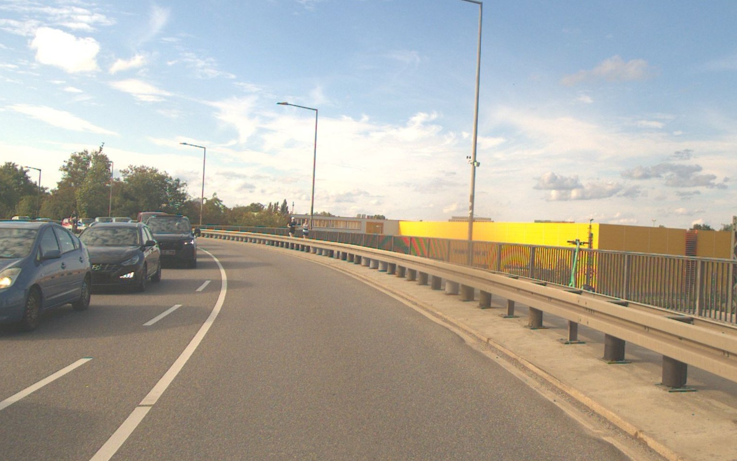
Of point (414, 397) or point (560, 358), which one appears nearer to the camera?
point (414, 397)

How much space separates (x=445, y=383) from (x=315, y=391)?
1.27 meters

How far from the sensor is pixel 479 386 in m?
7.30

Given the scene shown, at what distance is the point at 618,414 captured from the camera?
6058 mm

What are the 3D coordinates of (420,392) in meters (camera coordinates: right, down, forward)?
(0.48, 1.40, 7.02)

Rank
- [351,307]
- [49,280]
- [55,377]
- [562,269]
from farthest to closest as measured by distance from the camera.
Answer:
[562,269]
[351,307]
[49,280]
[55,377]

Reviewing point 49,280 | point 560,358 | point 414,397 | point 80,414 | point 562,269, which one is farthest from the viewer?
point 562,269

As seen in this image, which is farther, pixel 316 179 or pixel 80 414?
pixel 316 179

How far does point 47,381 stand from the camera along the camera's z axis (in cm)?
740

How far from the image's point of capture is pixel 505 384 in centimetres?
734

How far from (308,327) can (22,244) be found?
561cm

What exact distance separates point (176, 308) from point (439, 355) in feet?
21.1

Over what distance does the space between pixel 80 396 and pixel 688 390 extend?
17.3ft

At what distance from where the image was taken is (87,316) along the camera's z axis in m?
12.6

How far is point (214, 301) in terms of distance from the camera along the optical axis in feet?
49.7

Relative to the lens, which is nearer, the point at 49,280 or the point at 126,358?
the point at 126,358

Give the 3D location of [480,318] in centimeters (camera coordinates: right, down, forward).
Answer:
(174, 130, 1193)

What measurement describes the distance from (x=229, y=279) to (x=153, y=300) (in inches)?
220

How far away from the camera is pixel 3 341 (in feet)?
32.7

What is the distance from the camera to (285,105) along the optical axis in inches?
1939

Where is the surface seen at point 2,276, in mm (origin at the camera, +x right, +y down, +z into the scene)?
(-4909, 583, 10390)

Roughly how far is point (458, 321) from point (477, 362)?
3461 millimetres

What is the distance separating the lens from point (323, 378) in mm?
7569
